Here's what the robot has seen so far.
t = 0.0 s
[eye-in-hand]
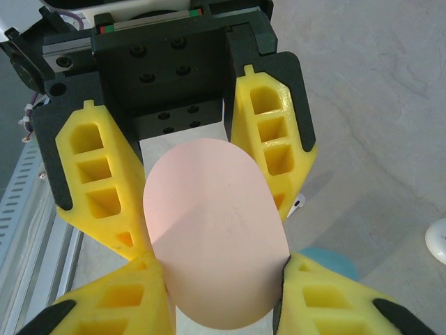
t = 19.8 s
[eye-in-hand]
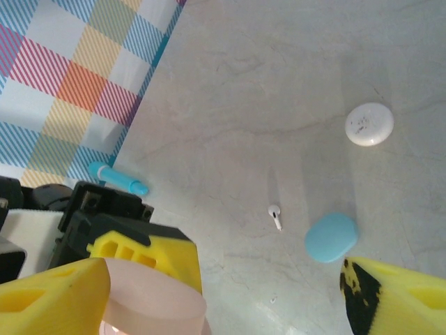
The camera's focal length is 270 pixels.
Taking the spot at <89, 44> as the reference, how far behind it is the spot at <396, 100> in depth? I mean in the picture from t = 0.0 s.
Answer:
272 millimeters
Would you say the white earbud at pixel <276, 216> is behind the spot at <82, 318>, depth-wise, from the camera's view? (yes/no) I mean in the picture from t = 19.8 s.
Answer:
yes
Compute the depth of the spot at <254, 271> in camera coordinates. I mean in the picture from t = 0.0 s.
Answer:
79 millimeters
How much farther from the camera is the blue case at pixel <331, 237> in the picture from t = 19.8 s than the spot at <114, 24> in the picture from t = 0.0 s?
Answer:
183 millimeters
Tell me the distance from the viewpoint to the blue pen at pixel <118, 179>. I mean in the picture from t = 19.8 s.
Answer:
595 millimeters
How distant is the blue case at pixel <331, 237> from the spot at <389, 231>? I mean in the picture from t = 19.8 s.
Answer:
58 millimeters
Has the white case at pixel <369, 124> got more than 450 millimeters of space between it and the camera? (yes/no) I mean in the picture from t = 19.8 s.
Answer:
no
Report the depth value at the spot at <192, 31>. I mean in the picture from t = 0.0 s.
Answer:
107 millimeters
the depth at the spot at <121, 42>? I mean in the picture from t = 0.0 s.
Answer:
104 millimeters
